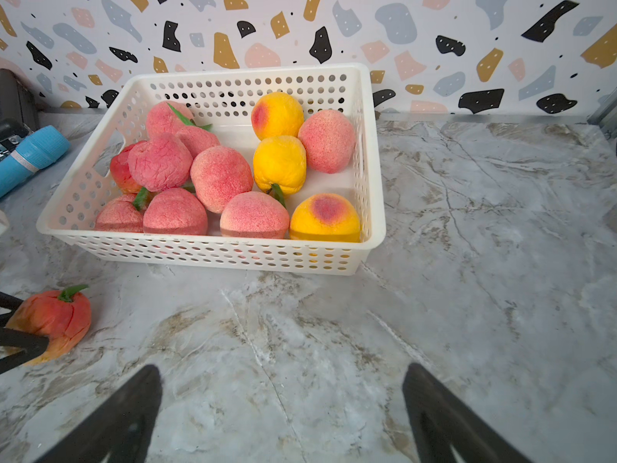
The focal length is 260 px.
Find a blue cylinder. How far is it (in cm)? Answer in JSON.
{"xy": [45, 145], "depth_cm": 40.3}
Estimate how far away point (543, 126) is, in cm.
35.6
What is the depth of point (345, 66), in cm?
33.5
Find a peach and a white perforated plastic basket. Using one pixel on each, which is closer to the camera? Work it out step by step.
Peach: at (327, 132), depth ≈ 30.2 cm
White perforated plastic basket: at (219, 95), depth ≈ 38.8 cm
Compare the depths: 30.2 < 38.8
Answer: peach
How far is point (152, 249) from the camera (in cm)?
27.5
